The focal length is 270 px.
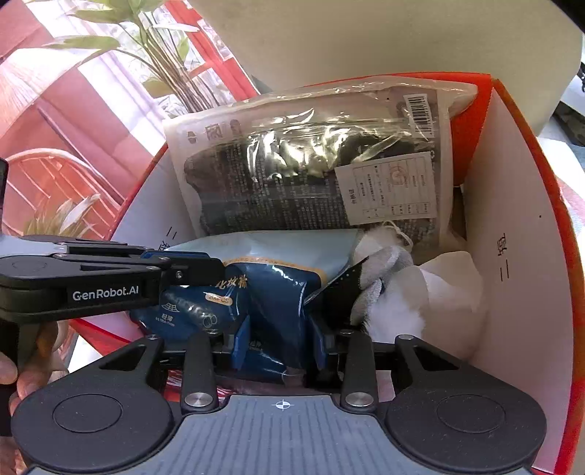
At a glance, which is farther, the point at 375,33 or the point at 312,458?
the point at 375,33

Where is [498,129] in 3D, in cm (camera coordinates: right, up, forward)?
(14.4, 8.3, 12.1)

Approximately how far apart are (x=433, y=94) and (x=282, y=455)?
20.4 cm

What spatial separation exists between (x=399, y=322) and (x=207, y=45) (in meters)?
0.750

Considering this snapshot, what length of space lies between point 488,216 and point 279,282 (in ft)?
0.481

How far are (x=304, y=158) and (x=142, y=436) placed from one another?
0.642ft

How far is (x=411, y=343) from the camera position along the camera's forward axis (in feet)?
0.269

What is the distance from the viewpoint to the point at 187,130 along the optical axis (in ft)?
0.740

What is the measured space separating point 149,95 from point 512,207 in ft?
2.058

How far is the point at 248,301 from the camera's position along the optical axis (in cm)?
16.2

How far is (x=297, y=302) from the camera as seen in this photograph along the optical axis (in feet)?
0.465

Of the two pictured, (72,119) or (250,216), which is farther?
(72,119)

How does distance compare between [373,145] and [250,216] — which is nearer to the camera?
[373,145]

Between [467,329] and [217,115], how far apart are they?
244 mm

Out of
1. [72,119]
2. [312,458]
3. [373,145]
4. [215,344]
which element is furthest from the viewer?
[72,119]

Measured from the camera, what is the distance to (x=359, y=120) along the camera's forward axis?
17.3cm

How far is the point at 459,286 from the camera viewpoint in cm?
12.9

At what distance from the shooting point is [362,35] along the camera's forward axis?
7.25 inches

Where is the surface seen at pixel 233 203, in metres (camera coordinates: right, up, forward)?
(-0.040, 0.046, 0.233)

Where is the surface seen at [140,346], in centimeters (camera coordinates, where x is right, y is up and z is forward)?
(-4.6, -3.0, 8.0)

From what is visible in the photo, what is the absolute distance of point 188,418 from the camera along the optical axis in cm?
5.0

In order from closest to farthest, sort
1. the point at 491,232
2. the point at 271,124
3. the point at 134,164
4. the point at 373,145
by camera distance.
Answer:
the point at 491,232 → the point at 373,145 → the point at 271,124 → the point at 134,164

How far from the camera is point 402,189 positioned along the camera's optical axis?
0.588 feet
